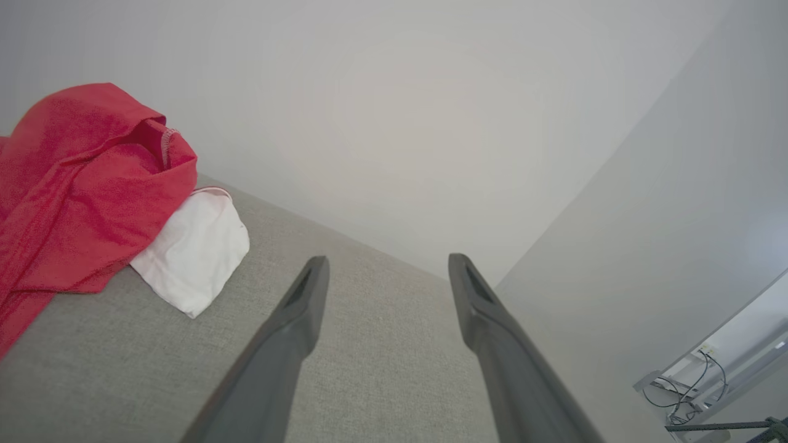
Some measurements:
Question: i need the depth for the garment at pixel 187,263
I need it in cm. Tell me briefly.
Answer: The camera is 24.4 centimetres from the garment at pixel 187,263.

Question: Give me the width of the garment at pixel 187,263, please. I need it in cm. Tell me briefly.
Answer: Approximately 9.4 centimetres.

